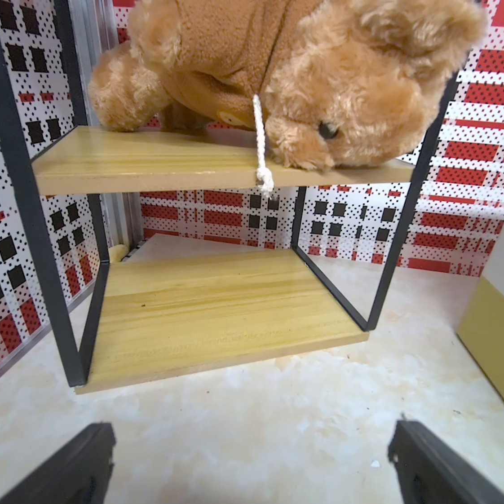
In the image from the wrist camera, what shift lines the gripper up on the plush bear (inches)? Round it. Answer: 1 right and 4 up
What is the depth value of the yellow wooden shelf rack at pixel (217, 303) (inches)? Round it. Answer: 14
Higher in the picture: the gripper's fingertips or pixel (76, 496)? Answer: the gripper's fingertips
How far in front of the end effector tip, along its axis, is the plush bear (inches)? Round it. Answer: 7
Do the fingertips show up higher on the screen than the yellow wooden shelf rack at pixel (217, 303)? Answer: no
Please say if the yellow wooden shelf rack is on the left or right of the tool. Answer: left
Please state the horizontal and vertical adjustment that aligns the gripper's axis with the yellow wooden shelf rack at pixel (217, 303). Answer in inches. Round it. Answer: 2 left and 4 down
